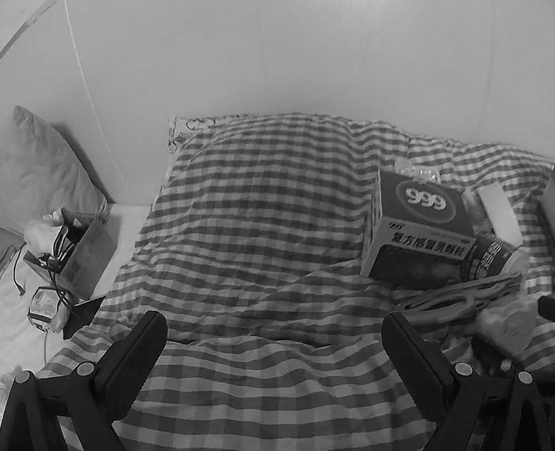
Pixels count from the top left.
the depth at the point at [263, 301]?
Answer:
21.2 cm, roughly.
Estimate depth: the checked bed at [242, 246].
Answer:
Somewhere near 26.6 cm.
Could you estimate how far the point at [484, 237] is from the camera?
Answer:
Depth: 18.9 cm.
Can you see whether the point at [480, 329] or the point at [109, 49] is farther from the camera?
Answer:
The point at [109, 49], it's more distant.
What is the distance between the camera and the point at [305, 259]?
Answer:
About 25.9 cm.
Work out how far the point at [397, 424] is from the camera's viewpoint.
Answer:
Somewhere near 10.2 cm.
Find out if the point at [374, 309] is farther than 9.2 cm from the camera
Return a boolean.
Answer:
true
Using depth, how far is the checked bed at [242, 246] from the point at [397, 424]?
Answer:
roughly 21.3 cm
